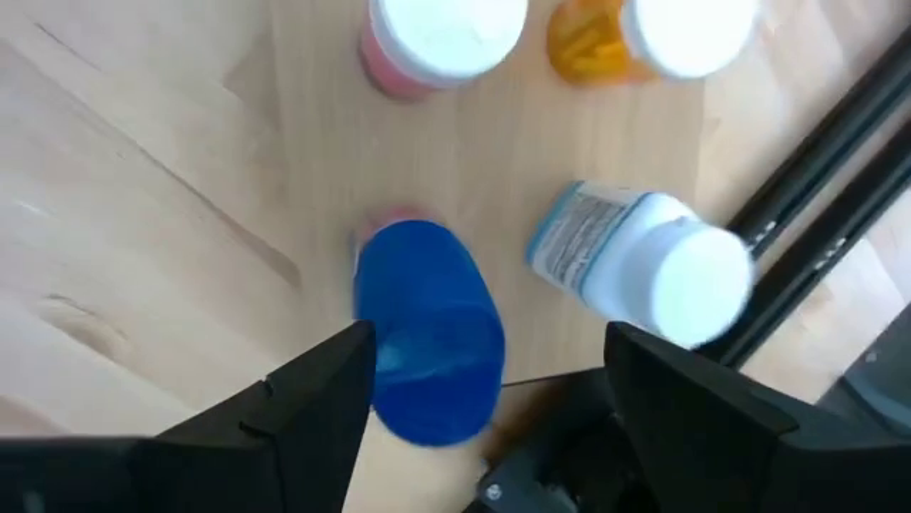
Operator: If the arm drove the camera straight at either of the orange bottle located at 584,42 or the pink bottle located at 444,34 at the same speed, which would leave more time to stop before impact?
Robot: The orange bottle
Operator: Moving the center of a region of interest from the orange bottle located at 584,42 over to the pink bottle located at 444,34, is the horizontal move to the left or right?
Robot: Left
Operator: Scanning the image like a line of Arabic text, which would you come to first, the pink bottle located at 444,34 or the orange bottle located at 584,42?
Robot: The orange bottle
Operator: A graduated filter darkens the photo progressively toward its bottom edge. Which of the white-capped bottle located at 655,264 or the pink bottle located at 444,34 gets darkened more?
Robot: The white-capped bottle
